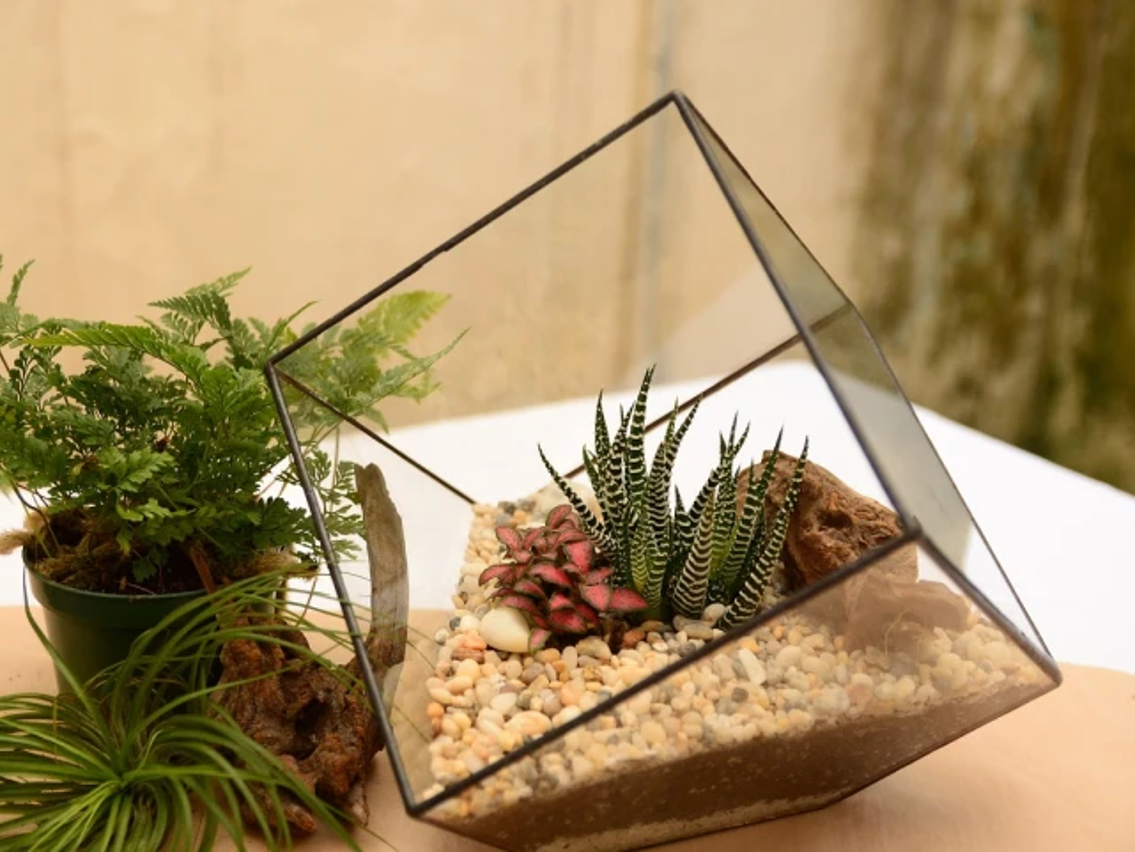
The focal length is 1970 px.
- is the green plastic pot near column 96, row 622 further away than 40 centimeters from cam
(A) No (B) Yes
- B
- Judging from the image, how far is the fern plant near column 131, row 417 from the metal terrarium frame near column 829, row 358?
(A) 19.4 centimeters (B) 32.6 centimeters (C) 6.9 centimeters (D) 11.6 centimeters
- B
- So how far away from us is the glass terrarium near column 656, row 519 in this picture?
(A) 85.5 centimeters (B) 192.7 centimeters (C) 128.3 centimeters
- A
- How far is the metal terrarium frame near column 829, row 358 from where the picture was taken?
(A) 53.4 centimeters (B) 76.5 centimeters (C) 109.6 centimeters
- B
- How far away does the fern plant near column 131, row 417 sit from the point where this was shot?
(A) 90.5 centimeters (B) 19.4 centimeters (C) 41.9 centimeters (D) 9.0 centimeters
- A
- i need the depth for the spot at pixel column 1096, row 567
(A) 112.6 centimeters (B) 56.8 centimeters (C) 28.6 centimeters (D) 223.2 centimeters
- A
